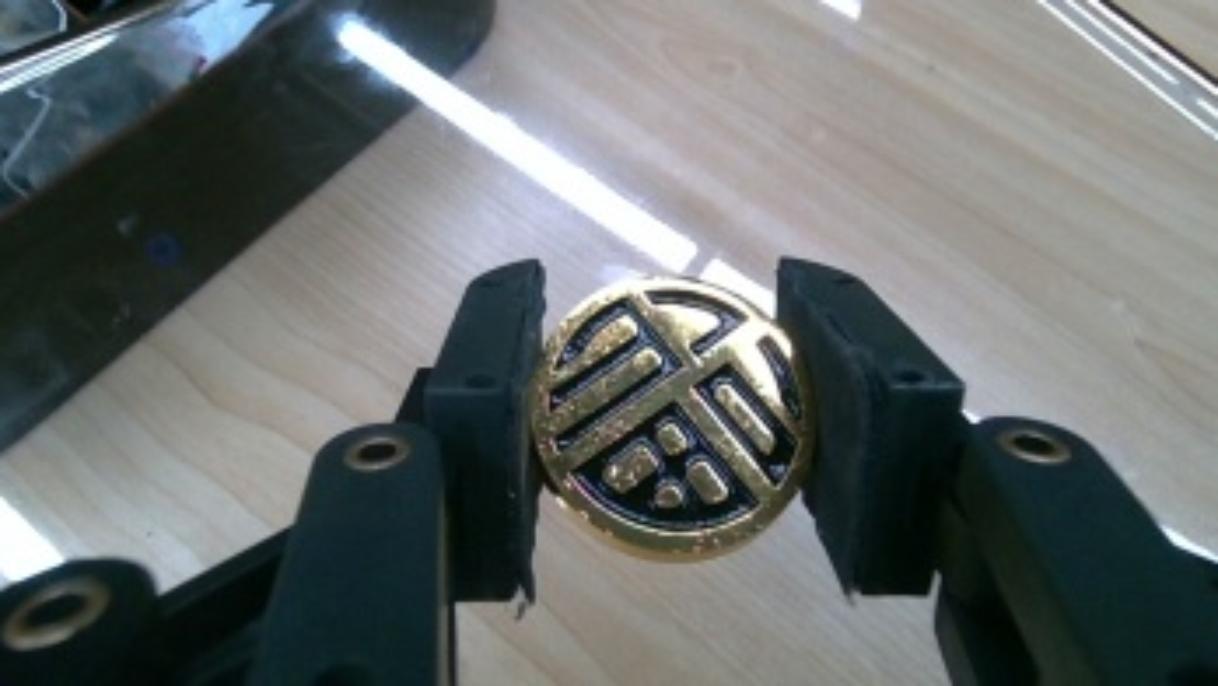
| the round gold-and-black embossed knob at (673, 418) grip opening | 3.2 cm |
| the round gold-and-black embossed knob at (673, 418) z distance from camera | 8.7 cm |
